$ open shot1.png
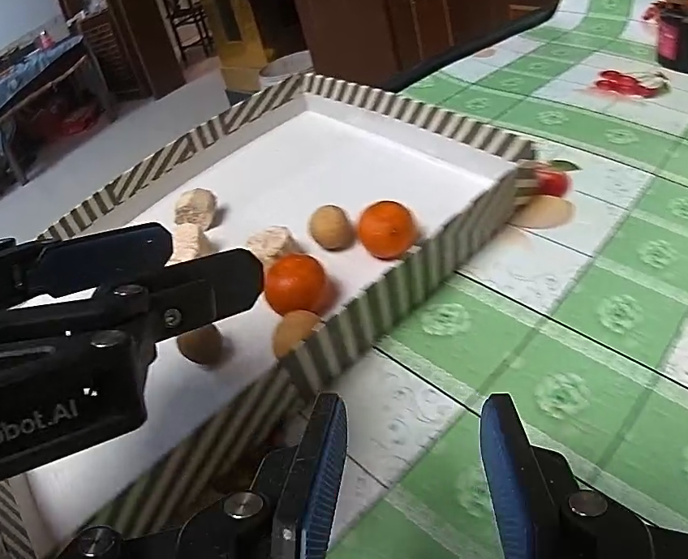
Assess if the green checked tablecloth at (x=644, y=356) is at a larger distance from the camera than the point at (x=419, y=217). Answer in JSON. {"estimate": false}
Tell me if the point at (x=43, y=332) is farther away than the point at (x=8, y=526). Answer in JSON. {"estimate": false}
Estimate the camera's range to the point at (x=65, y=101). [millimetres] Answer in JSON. {"estimate_mm": 3317}
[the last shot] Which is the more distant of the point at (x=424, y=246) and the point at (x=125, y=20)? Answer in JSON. {"estimate": "point at (x=125, y=20)"}
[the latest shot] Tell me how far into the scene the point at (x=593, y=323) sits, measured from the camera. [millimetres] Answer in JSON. {"estimate_mm": 207}
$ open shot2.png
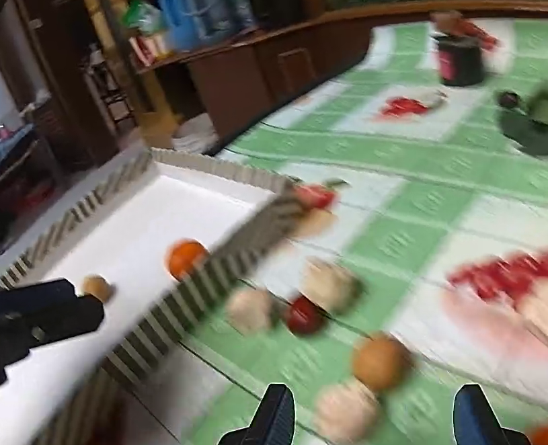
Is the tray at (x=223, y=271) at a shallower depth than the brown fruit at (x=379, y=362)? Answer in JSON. {"estimate": false}
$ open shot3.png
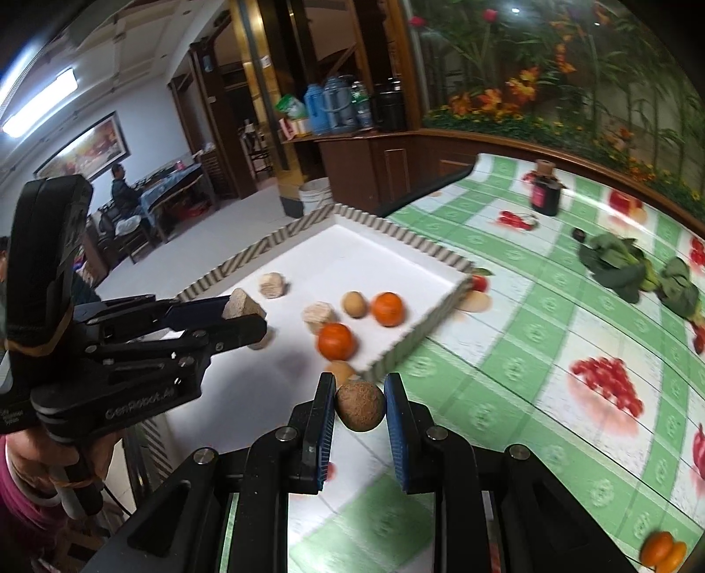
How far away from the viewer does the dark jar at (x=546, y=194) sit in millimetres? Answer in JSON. {"estimate_mm": 342}
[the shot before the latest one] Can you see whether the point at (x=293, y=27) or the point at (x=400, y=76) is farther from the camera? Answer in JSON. {"estimate": "point at (x=293, y=27)"}
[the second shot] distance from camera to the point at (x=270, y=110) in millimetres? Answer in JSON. {"estimate_mm": 538}
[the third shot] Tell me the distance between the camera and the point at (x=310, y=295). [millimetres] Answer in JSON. {"estimate_mm": 296}
